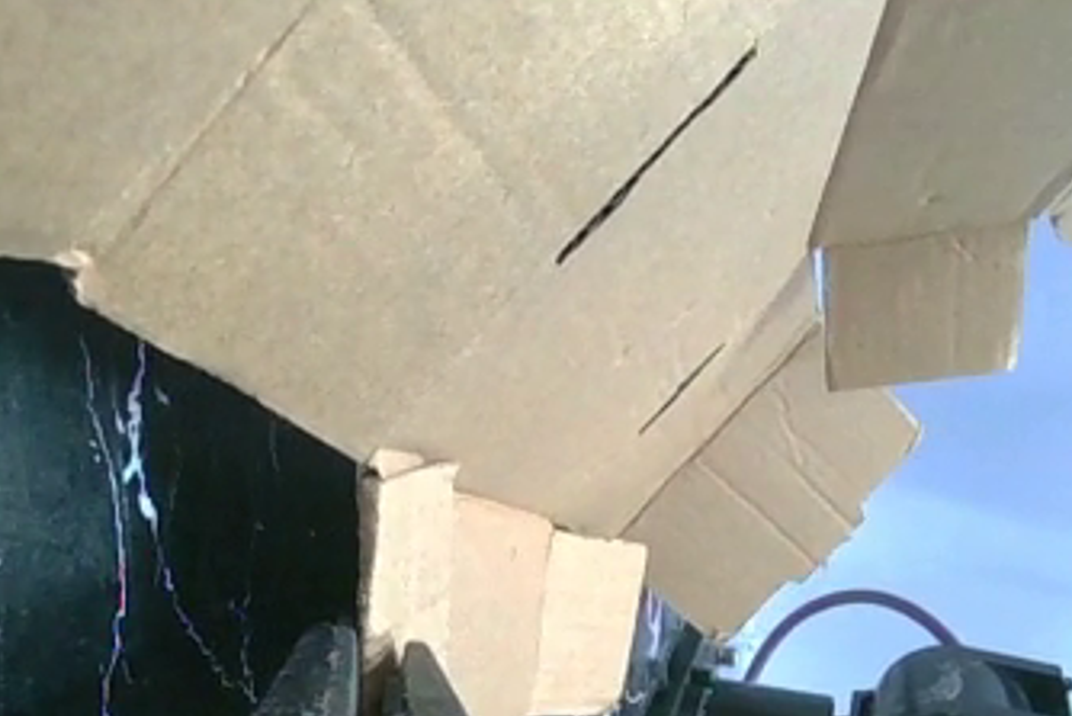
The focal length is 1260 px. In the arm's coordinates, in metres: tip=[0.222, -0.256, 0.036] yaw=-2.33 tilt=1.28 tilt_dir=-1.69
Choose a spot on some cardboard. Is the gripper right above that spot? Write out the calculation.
Cardboard: pixel (447, 78)
Where the gripper would land: (202, 641)
Offset right in the image ≈ -0.029 m (as if seen from straight overhead; perspective puts the point's pixel right of the landing spot)
Offset up in the image ≈ 0.064 m
Image right, in the arm's axes = (cos(yaw), sin(yaw)) = (cos(-2.33), sin(-2.33)) = (-0.688, -0.725)
Image up, in the arm's axes = (-sin(yaw), cos(yaw)) = (0.725, -0.688)
Move = offset right * image right + offset up * image up = -0.029 * (-0.688, -0.725) + 0.064 * (0.725, -0.688) = (0.066, -0.023) m
New position = tip + move = (0.222, -0.256) + (0.066, -0.023) = (0.288, -0.279) m
Length of the move = sqrt(0.066^2 + (-0.023)^2) = 0.070 m
Lined up (within 0.02 m)? 0.070 >= 0.02, so no
